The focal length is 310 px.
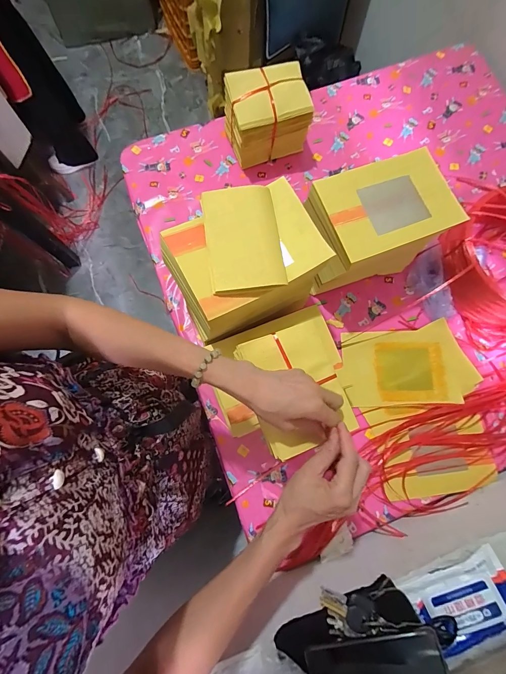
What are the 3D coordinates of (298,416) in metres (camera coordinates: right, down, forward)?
(0.053, 0.093, 0.363)

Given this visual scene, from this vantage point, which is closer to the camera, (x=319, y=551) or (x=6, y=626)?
(x=6, y=626)

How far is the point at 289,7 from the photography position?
1049 millimetres

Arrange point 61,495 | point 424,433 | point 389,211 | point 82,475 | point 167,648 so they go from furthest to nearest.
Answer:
1. point 424,433
2. point 389,211
3. point 167,648
4. point 82,475
5. point 61,495

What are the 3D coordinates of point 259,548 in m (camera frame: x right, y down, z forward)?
(0.008, 0.237, 0.350)

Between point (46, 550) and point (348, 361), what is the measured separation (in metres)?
0.577

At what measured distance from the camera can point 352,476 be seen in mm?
348

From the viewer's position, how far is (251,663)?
0.425 metres

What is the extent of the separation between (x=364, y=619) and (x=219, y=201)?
0.631 m

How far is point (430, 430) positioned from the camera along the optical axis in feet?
2.050

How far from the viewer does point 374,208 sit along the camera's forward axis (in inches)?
20.94

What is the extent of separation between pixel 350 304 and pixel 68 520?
61.6cm

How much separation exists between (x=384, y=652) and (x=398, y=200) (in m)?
0.712

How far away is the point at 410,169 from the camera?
539 mm

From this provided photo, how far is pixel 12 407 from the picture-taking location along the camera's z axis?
0.702ft

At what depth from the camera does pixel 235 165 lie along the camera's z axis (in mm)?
749

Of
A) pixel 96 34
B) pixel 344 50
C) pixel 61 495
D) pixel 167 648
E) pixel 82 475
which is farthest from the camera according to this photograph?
pixel 96 34

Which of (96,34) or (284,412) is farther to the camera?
(96,34)

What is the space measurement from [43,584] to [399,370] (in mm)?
644

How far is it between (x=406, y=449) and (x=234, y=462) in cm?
34.2

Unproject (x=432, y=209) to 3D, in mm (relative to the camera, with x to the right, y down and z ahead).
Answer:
(303, -217, 529)

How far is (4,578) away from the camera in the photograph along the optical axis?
0.561 feet
